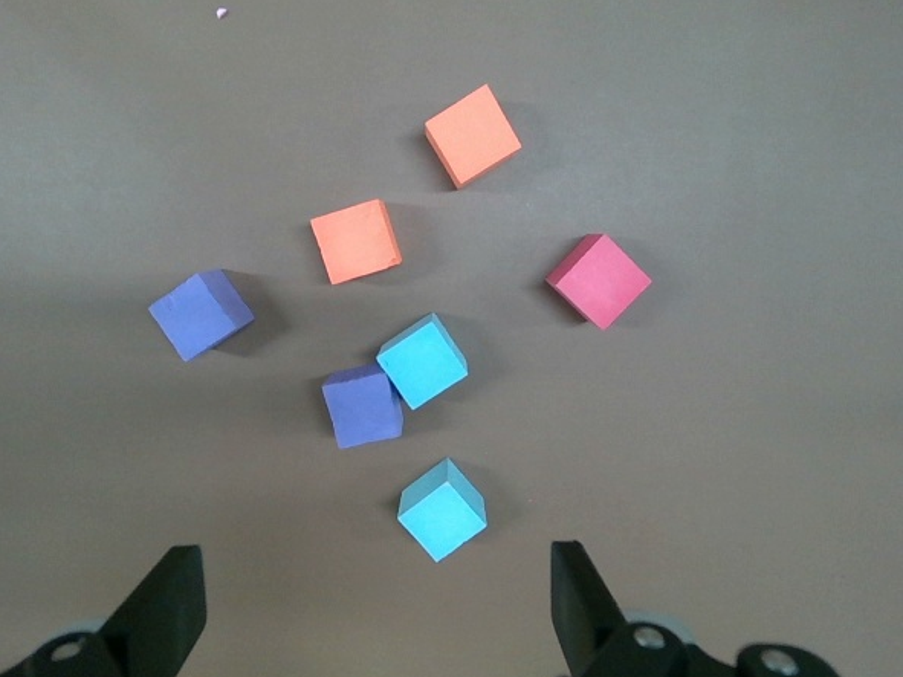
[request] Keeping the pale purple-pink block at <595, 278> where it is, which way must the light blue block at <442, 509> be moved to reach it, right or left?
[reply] Right.
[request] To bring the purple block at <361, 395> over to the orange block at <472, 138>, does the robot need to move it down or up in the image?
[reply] Up.
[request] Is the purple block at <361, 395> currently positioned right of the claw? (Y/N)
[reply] N.
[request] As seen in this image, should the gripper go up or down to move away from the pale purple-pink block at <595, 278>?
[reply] Down.
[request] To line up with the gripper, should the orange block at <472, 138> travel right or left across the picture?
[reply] Left.
